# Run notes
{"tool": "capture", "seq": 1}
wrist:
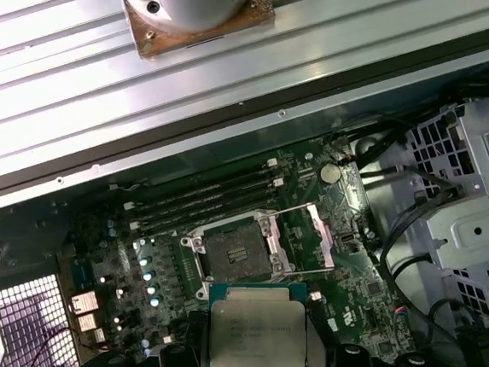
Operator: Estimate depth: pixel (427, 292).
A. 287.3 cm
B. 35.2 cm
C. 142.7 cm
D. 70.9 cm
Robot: B. 35.2 cm
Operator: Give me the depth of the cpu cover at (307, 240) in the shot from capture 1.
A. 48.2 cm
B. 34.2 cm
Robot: B. 34.2 cm
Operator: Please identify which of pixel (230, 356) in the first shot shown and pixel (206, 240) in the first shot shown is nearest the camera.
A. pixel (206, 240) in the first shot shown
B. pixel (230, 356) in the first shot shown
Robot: B. pixel (230, 356) in the first shot shown
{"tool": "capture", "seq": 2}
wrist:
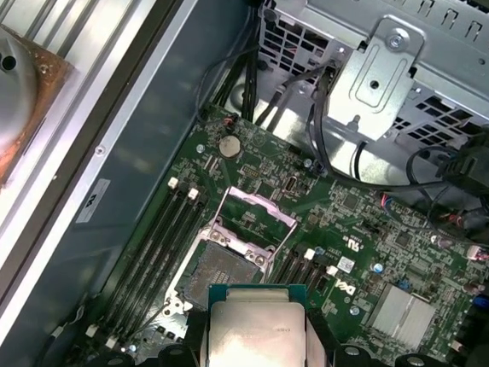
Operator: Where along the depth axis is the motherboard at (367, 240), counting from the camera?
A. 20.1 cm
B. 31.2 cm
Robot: B. 31.2 cm
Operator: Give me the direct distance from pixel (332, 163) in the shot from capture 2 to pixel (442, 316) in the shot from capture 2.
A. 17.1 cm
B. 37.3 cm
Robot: A. 17.1 cm
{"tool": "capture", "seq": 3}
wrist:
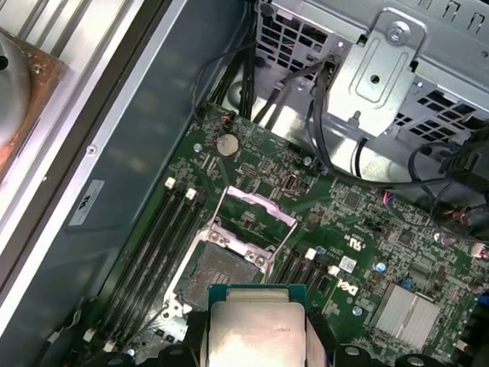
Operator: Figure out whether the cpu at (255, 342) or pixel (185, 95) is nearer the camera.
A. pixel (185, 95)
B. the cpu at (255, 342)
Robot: B. the cpu at (255, 342)
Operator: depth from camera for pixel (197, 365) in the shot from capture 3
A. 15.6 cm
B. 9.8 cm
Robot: B. 9.8 cm
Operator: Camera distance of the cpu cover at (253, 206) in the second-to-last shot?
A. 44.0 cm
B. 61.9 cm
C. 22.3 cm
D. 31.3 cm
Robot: D. 31.3 cm
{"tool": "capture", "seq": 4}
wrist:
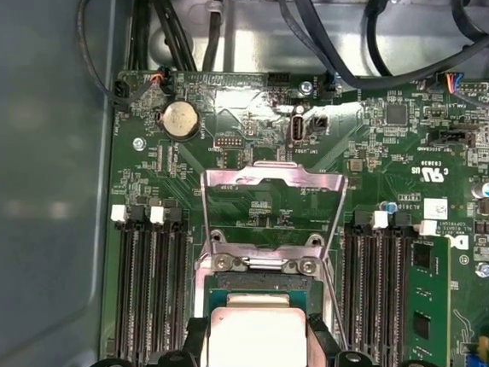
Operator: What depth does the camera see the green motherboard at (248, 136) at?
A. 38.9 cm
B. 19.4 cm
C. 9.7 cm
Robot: B. 19.4 cm
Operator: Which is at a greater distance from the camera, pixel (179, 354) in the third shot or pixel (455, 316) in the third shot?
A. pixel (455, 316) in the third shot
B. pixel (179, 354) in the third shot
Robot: A. pixel (455, 316) in the third shot
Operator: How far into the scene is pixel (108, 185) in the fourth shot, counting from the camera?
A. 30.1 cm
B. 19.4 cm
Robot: B. 19.4 cm
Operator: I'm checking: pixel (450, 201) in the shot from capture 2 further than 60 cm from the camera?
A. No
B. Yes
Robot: A. No
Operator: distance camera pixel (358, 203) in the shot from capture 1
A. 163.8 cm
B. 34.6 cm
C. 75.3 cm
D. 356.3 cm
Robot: B. 34.6 cm
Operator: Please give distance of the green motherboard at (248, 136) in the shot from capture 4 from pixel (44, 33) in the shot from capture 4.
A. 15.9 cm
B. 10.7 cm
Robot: B. 10.7 cm
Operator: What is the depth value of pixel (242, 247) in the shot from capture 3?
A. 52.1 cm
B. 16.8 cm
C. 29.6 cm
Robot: C. 29.6 cm
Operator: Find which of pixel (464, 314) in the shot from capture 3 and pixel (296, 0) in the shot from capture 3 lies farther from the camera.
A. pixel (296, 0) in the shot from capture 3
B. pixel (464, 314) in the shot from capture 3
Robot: B. pixel (464, 314) in the shot from capture 3
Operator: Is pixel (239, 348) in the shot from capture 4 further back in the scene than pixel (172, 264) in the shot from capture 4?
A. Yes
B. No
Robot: B. No
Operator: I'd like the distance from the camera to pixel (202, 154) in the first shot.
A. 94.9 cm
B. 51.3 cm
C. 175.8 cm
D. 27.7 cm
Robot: D. 27.7 cm
